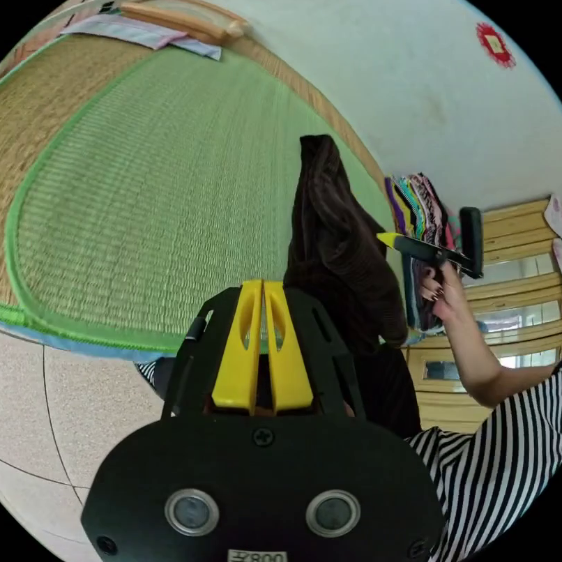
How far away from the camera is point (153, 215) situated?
17.5cm

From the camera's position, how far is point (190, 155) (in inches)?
8.46

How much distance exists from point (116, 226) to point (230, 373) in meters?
0.188

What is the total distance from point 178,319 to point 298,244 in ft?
0.666

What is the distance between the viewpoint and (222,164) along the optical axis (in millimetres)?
248

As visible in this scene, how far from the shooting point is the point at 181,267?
7.47 inches

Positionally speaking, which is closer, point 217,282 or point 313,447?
point 313,447

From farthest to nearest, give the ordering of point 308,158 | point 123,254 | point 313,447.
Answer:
point 308,158
point 123,254
point 313,447

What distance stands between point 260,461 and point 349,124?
1267 mm

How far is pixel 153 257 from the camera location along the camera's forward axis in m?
0.170

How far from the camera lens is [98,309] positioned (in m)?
0.125

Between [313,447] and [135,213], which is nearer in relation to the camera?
[313,447]

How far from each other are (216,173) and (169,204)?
87 millimetres

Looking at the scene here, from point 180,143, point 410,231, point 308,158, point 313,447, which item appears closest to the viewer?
point 313,447

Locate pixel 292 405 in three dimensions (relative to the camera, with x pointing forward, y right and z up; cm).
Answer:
(6.0, 0.5, -4.3)

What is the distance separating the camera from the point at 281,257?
298 mm

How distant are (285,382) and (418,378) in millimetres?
2043

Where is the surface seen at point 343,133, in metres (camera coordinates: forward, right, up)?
(0.702, 0.286, 0.647)

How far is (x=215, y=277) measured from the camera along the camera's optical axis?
0.216 meters

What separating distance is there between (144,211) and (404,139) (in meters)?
1.304

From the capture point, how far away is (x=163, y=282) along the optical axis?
174 mm

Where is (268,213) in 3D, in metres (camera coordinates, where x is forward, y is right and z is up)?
(0.294, -0.019, 0.105)

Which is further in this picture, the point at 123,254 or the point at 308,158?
the point at 308,158
